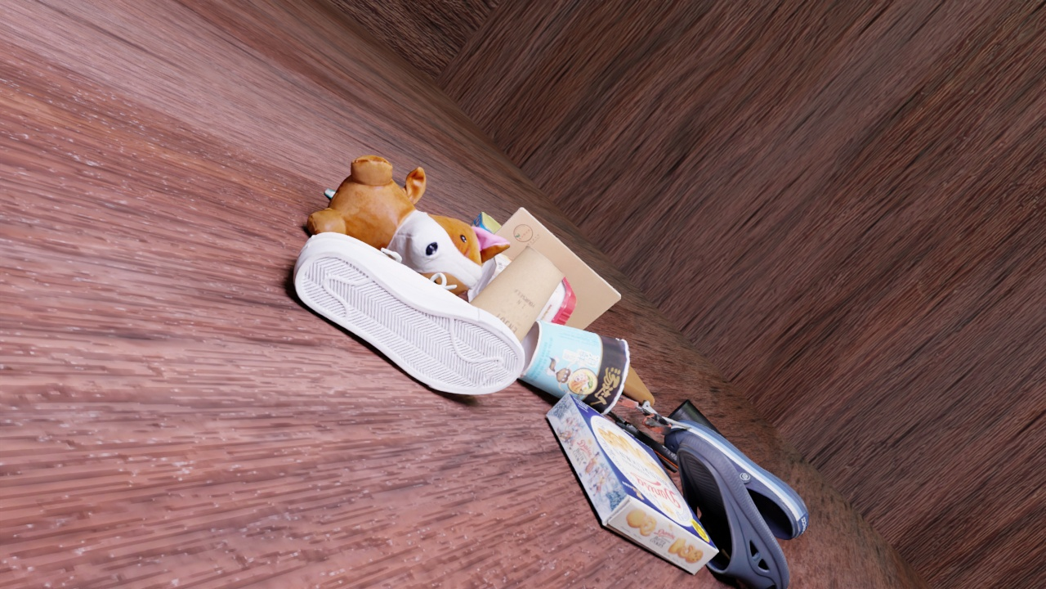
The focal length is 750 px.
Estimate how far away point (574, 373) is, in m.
0.900
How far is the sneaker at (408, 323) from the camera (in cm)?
72.3
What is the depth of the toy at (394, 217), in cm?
82.7
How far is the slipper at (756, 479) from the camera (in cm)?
114.4
